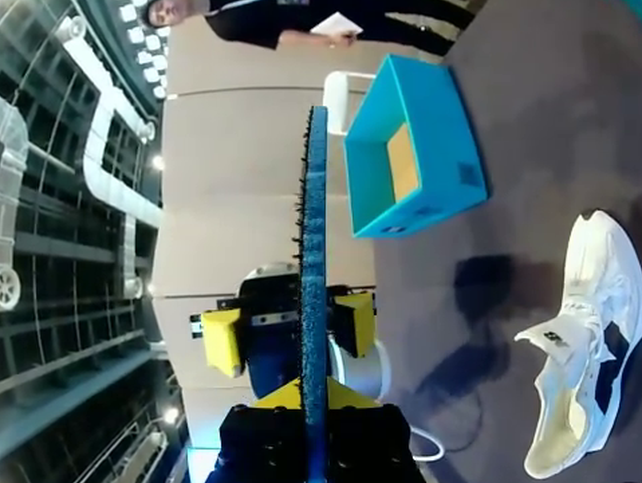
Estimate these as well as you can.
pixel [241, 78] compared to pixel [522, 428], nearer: pixel [522, 428]
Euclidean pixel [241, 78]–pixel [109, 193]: 386.0 cm
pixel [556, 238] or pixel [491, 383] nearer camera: pixel [556, 238]
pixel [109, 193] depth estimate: 391.5 cm
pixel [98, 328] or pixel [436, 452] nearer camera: pixel [436, 452]
